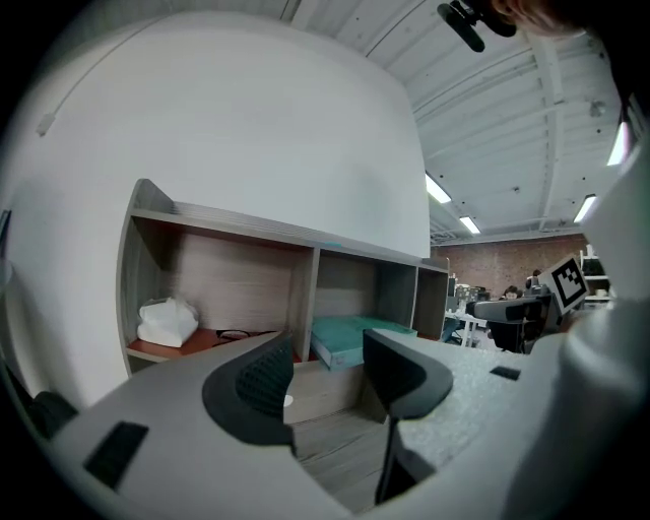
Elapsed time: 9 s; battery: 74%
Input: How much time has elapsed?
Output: 9 s
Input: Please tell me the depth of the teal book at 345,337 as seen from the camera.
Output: Approx. 28.5 cm.
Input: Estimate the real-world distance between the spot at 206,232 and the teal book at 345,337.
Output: Approx. 32.1 cm.
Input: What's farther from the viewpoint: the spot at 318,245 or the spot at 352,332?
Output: The spot at 352,332.
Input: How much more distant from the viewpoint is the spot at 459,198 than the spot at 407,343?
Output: Approx. 228.9 cm.
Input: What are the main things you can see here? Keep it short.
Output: A wooden shelf unit, a white bag-like item, glasses, a teal box-like object, gripper fingers, ceiling lights and an office area.
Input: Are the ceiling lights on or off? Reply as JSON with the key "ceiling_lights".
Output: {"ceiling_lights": "on"}
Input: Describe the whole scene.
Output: A wrist or gripper camera looks at a low wood-grain shelf unit against a white wall, with two dark gripper fingers in front of it. A few items rest in the shelf's compartments. On the right, an office area with desks and a brick wall lies under a white ceiling with bright lights.
